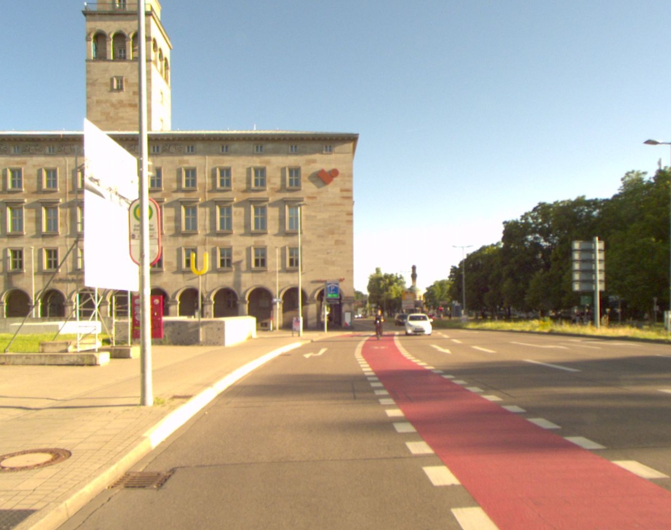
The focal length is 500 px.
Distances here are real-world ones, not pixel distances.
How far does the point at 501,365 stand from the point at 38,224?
51996 millimetres

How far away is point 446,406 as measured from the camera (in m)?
7.89

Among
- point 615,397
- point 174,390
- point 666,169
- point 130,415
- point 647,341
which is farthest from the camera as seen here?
point 666,169

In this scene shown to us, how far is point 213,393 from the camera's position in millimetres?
9557

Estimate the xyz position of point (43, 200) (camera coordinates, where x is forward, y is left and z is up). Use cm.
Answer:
(5198, 3017, 649)

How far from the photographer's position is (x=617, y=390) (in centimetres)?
899

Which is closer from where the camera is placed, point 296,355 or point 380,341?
point 296,355

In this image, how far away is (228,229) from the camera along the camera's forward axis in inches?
2053

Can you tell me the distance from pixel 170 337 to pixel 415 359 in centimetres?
1294

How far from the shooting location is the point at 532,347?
18.5 metres

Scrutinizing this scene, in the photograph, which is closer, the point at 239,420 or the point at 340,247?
the point at 239,420

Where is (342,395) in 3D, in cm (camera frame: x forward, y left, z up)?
(995, -13, -268)

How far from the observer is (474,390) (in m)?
9.29

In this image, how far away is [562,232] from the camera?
70.7m

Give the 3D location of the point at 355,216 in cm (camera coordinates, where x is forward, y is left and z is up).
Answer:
(5233, -206, 486)

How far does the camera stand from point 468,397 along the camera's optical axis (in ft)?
28.6

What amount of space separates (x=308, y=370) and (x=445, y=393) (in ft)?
19.5

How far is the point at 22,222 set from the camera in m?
51.1

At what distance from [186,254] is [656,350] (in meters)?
44.1

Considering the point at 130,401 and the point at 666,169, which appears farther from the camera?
the point at 666,169

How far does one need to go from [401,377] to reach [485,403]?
139 inches

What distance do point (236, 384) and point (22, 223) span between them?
49776 millimetres

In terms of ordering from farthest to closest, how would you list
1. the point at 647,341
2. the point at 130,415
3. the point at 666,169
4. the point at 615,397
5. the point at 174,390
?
the point at 666,169, the point at 647,341, the point at 174,390, the point at 615,397, the point at 130,415
